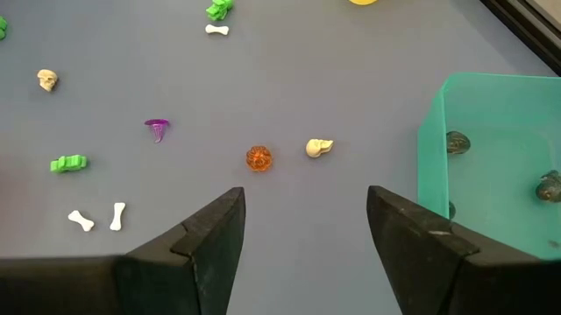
Is the gripper currently to the right of the orange pumpkin-like bead, so that it must move left?
A. No
B. Yes
Answer: B. Yes
If the gripper moves 30 centimeters in the direction it points, is it still short of the green translucent bin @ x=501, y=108, or not?
A. Yes
B. No
Answer: B. No
Approach-axis distance from fingertips to the orange pumpkin-like bead, please.
A. 23 centimeters
B. 15 centimeters
Answer: B. 15 centimeters
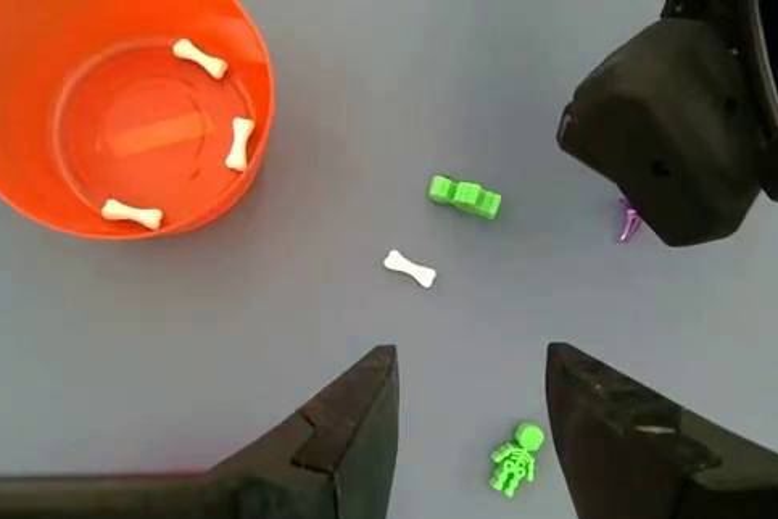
Is the gripper currently to the right of the orange bowl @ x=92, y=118, so that it must move left?
A. No
B. Yes
Answer: B. Yes
If the gripper moves 5 centimeters in the direction it points, is it still short of the green plastic skeleton, or not?
A. No
B. Yes
Answer: B. Yes
Approach-axis distance from fingertips to the orange bowl, please.
A. 121 centimeters
B. 61 centimeters
C. 31 centimeters
D. 16 centimeters
Answer: D. 16 centimeters
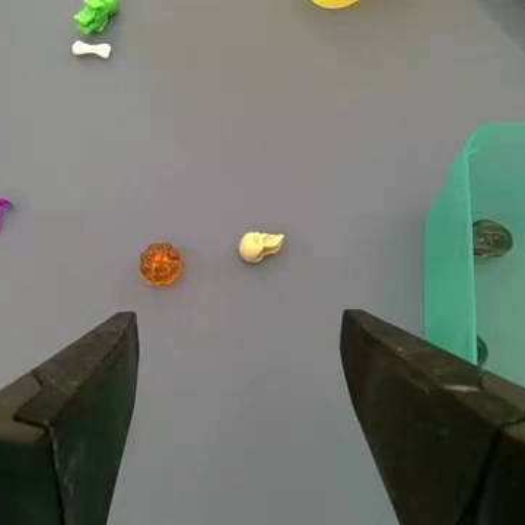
Is the gripper currently to the right of the orange bead-like trinket, so that it must move left?
A. No
B. Yes
Answer: B. Yes
If the gripper moves 35 centimeters in the direction it points, is it still short of the orange bead-like trinket, or not?
A. Yes
B. No
Answer: B. No
